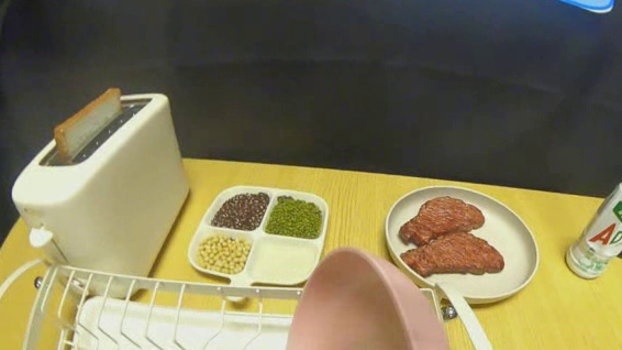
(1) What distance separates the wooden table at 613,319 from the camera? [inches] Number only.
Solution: 11.6
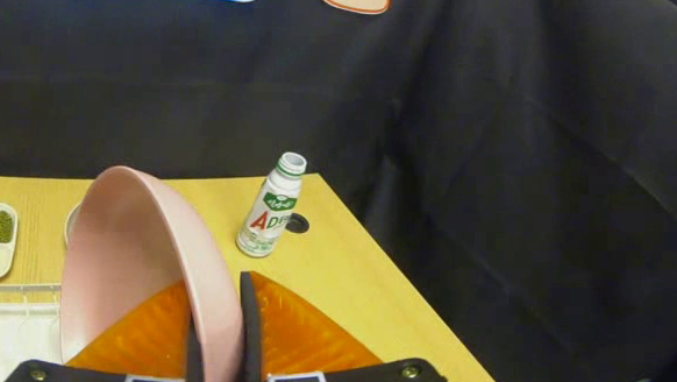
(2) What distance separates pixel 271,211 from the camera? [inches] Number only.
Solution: 20.7
